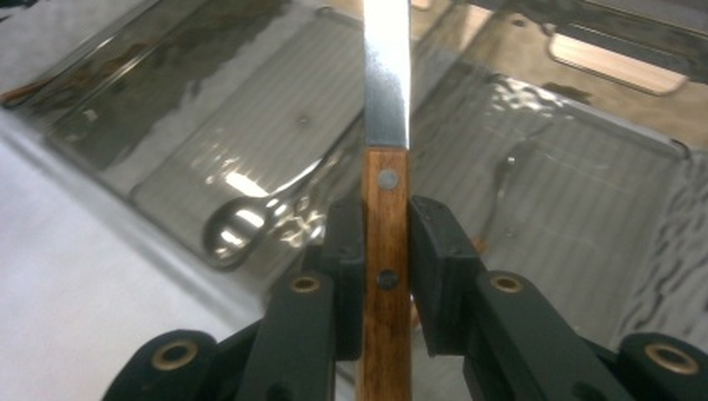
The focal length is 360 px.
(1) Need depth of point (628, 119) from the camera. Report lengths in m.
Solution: Point (628, 119) sits about 0.27 m away.
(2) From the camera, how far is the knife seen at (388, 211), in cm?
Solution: Roughly 9 cm.
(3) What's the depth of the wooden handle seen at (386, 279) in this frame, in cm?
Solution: That's 9 cm.
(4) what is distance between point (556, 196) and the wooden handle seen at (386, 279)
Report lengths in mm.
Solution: 208 mm or so.
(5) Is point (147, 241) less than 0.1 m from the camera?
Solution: No.
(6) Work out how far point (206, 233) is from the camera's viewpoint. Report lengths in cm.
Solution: Looks like 25 cm.
